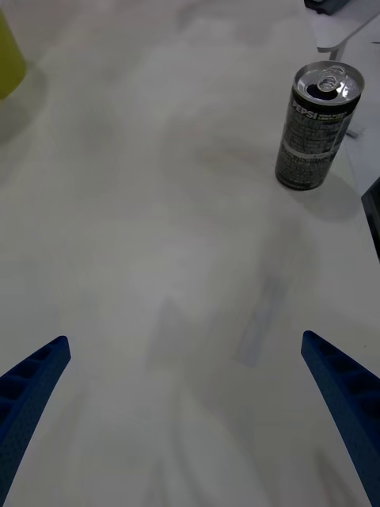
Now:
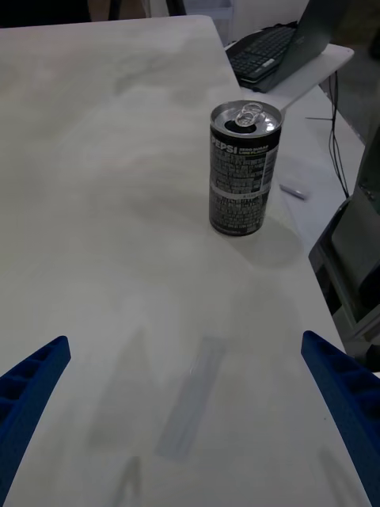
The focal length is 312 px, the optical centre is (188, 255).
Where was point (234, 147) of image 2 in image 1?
[314, 113]
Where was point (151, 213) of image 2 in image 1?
[220, 164]
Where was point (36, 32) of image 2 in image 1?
out of view
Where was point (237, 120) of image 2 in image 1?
[319, 84]
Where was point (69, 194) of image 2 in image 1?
[143, 142]
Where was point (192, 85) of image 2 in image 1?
[258, 18]
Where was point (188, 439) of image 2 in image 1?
[256, 352]
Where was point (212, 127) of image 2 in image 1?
[294, 90]
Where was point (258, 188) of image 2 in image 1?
[329, 149]
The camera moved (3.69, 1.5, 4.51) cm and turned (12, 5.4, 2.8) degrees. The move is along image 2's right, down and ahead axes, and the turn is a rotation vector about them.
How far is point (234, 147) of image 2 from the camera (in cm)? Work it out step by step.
In image 1: (314, 113)
Lens distortion: small
Corrected for the turn = (314, 113) rotated by (-12, -5.4, -2.8) degrees = (269, 184)
Shift in y = 184 - 147 = 37 px
Pixels from centre = 184 - 255 = -71 px
Depth = (focal length × move down - pixels from centre × move ahead) / shift = (312 × 1.5 - (-71) × 4.51) / 37 = (468 - (-320.21)) / 37 = 788.21 / 37 = 21.3 cm
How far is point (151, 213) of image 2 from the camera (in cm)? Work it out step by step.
In image 1: (220, 164)
Lens distortion: small
Corrected for the turn = (220, 164) rotated by (-12, -5.4, -2.8) degrees = (187, 231)
Shift in x = 187 - 151 = 36 px
Pixels from centre = 187 - 188 = -1 px
Depth = (focal length × move right - pixels from centre × move ahead) / shift = (312 × 3.69 - (-1) × 4.51) / 36 = (1151.28 - (-4.51)) / 36 = 1155.79 / 36 = 32.1 cm
